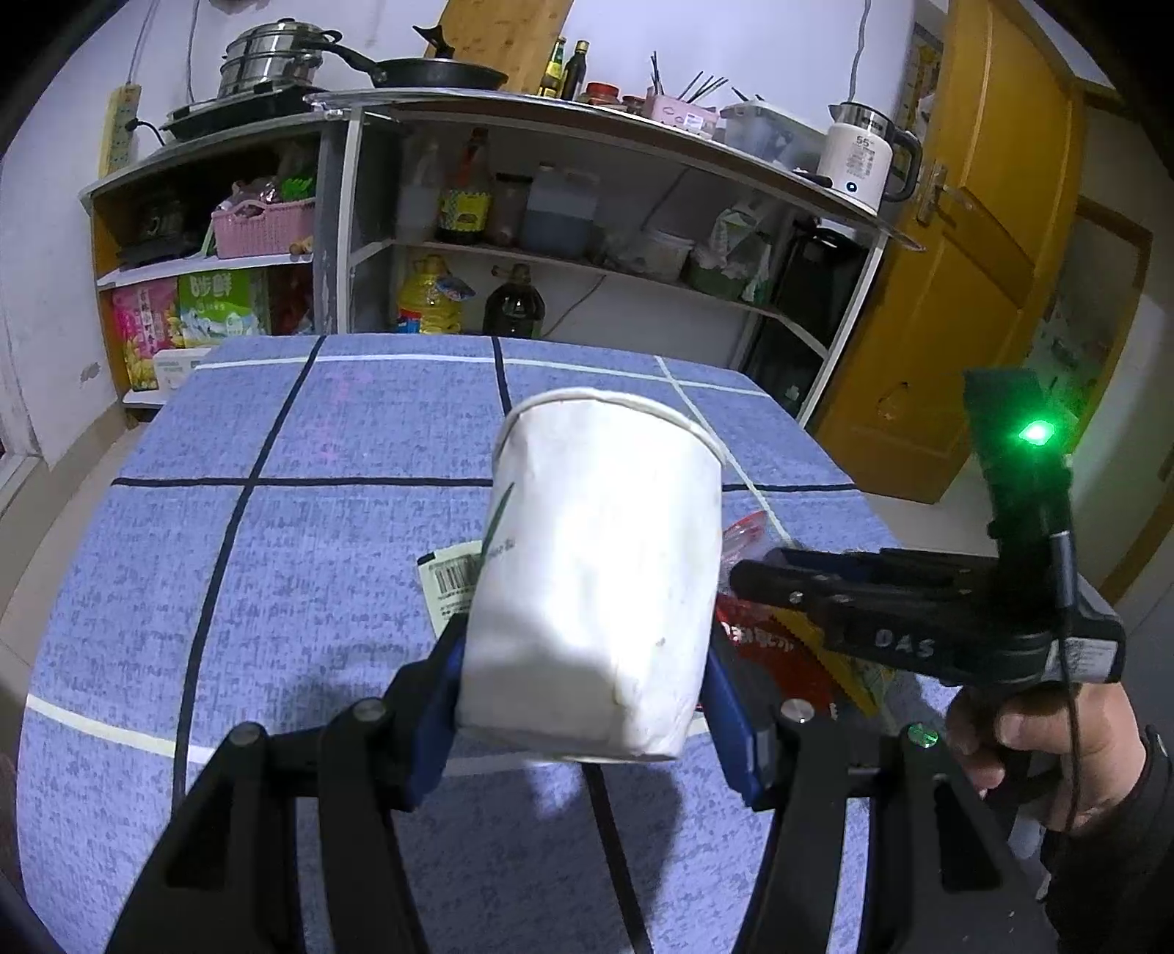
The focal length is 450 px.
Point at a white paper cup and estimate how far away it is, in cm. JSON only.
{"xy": [593, 601], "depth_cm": 8.4}
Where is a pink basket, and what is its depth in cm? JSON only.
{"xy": [283, 223], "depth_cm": 54.7}
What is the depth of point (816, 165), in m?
0.69
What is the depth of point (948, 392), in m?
0.99
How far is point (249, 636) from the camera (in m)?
0.15
